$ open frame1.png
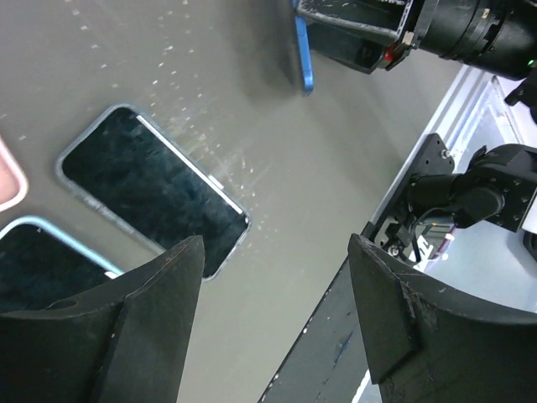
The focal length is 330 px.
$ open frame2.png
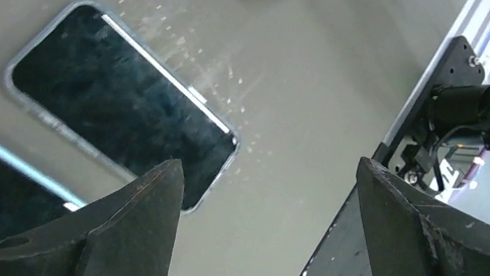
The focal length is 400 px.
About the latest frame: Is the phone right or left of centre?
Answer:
left
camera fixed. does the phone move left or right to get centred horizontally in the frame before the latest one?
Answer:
right
